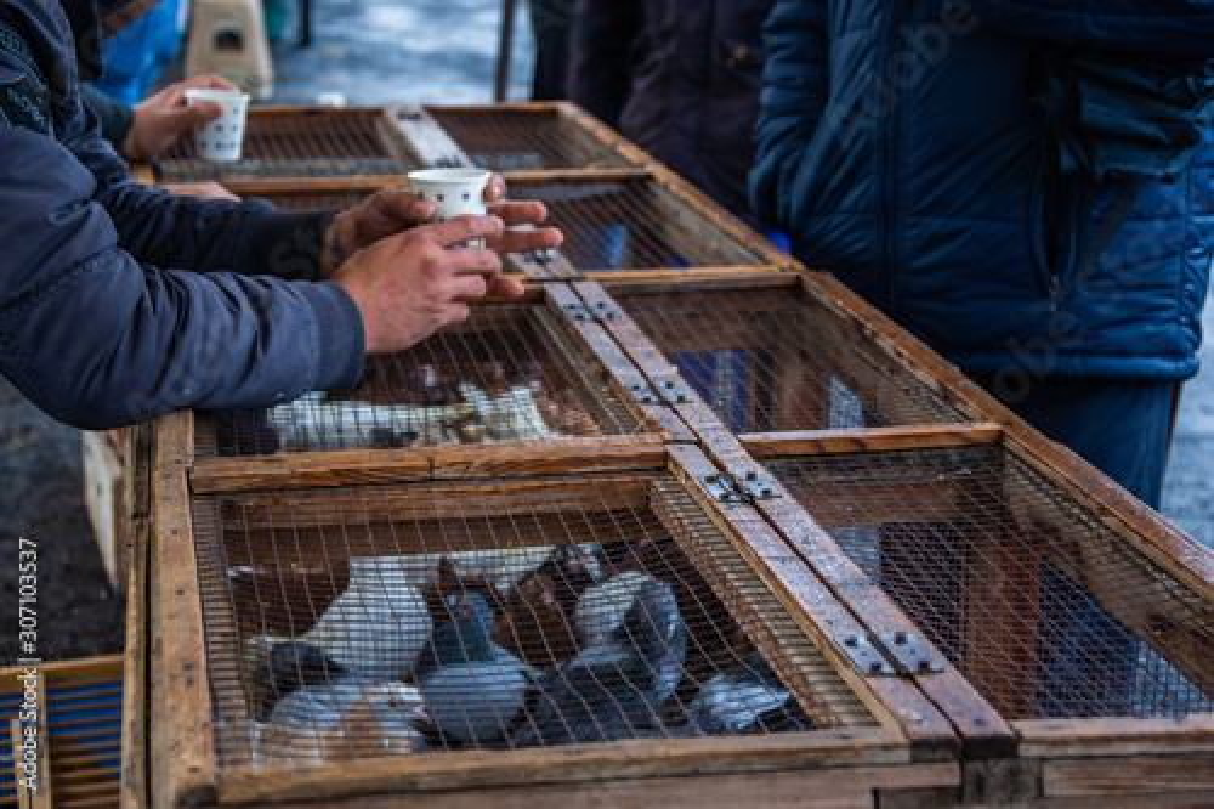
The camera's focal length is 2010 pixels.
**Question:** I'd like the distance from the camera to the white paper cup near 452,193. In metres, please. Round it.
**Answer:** The distance between the lens and the white paper cup near 452,193 is 1.8 m.

